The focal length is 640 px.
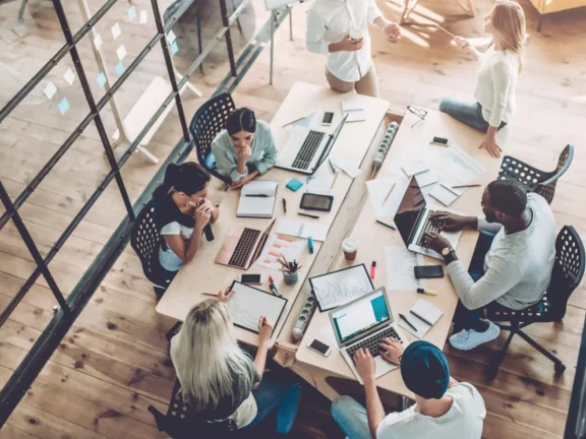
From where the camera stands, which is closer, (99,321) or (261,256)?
(261,256)

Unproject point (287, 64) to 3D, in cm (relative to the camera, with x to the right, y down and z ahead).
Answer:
(-5, -150, 617)

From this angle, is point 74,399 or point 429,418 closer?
point 429,418

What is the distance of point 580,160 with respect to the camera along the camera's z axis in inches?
203

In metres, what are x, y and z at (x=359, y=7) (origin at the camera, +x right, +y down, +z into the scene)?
(0.48, -1.53, 4.60)

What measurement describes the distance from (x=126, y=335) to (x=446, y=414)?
7.73ft

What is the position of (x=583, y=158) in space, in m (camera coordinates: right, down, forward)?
(2.37, -0.50, 5.17)

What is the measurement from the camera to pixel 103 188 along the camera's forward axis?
14.7 ft

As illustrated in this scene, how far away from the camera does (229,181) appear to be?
420 cm

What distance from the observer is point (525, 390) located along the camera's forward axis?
392 centimetres

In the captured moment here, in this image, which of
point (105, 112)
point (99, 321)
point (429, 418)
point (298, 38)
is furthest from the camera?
point (298, 38)

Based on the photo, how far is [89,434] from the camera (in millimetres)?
3860

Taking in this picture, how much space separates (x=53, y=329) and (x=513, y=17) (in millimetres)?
3606

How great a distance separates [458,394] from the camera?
2.83 meters

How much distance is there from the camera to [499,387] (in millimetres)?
3945

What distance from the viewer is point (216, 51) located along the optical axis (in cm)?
625

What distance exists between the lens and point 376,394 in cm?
311

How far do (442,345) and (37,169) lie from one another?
2850mm

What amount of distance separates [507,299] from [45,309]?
3.08 metres

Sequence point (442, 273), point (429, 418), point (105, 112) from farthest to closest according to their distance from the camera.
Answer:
point (105, 112), point (442, 273), point (429, 418)

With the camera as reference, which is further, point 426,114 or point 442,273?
point 426,114

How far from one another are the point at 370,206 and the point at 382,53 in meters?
2.81

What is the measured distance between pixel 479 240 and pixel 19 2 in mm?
3234
